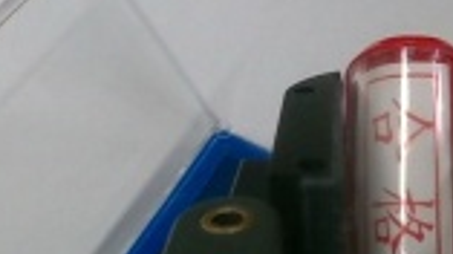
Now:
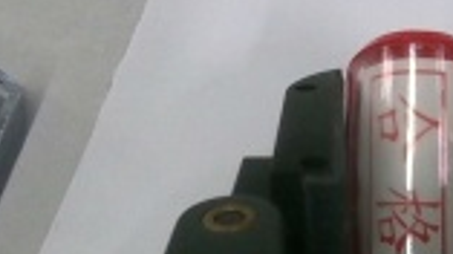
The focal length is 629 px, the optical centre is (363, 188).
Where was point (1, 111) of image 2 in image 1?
hidden
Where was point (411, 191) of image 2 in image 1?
moved
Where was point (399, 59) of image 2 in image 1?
moved
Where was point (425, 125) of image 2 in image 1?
moved
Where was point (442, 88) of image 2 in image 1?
moved
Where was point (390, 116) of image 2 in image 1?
moved
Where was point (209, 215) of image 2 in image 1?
on the gripper
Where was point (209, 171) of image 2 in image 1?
out of view
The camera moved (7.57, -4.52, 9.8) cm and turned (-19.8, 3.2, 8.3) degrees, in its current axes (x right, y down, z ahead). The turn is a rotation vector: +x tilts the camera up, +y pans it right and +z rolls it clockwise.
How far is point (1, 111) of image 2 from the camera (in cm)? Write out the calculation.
Match in image 1: hidden, so can't triangulate
Estimated depth ≈ 12.8 cm
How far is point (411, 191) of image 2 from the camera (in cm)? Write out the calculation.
Match in image 1: it moved, so can't triangulate
Estimated depth ≈ 10.1 cm
